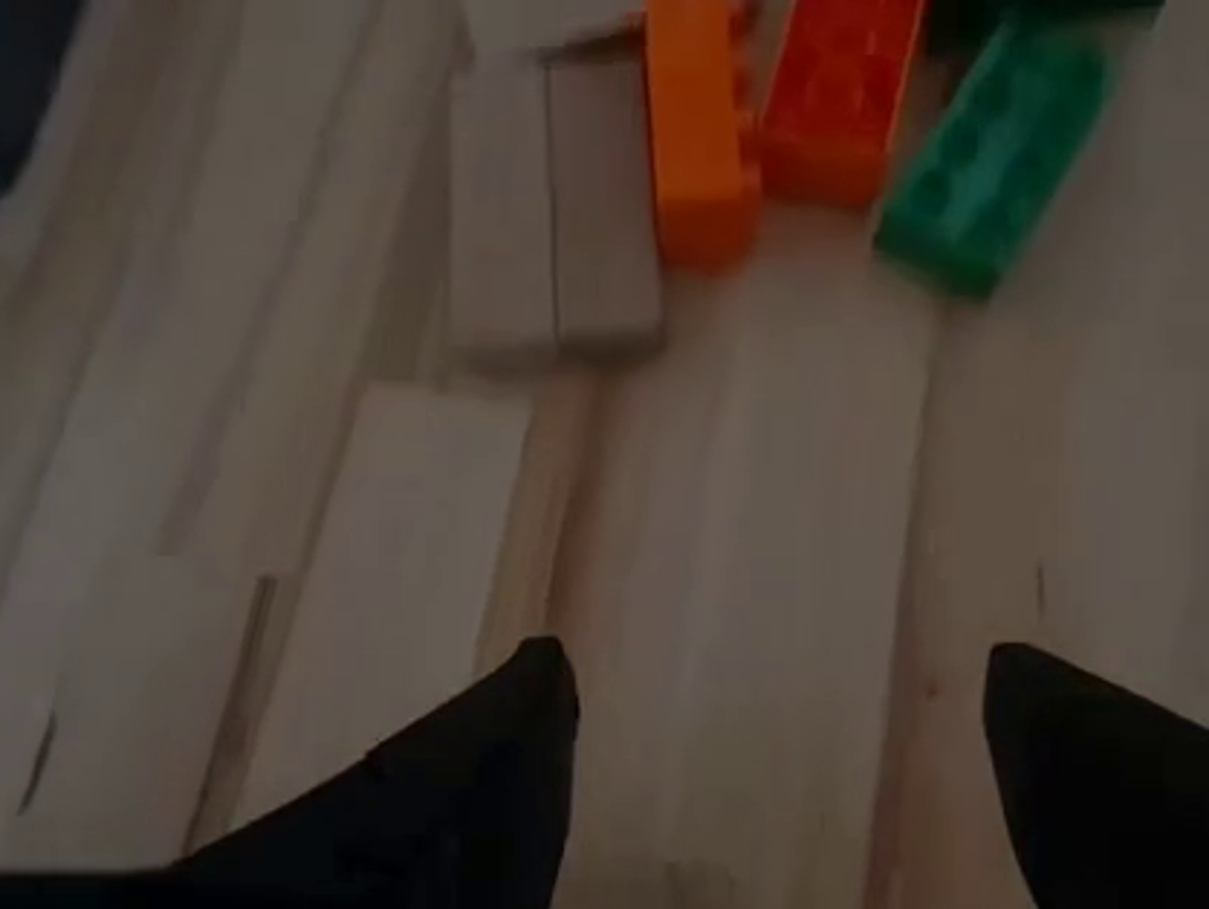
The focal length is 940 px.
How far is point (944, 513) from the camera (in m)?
0.220
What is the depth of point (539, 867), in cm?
8.8
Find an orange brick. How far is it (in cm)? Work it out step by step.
Pixel: (701, 131)
Opposite edges: (652, 138), (747, 131)
Size in pixels = sqrt((747 - 652)^2 + (138 - 131)^2) = 95 px
True size: about 2.2 cm
Distance = focal length * true size / size in pixels = 940 * 2.2 / 95 = 21.8 cm
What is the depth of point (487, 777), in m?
0.073
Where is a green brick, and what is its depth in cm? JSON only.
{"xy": [993, 160], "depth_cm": 22.2}
